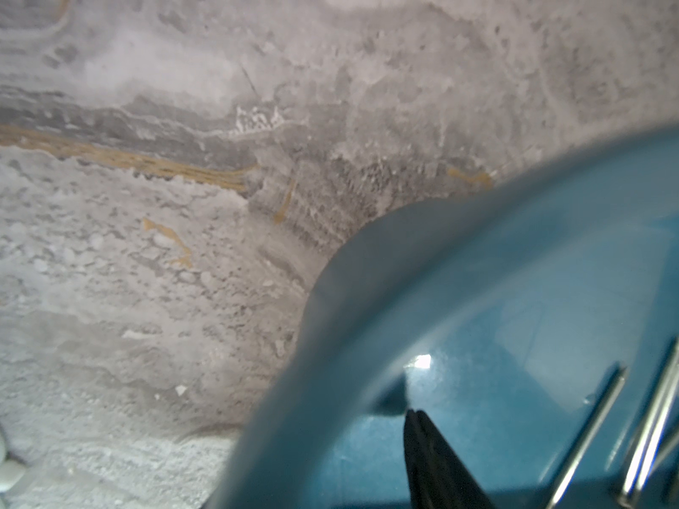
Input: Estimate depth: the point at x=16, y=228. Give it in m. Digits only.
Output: 0.075
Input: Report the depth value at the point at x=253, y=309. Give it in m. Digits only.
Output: 0.088
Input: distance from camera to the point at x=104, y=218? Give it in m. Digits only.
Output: 0.077
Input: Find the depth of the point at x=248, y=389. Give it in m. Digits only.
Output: 0.094
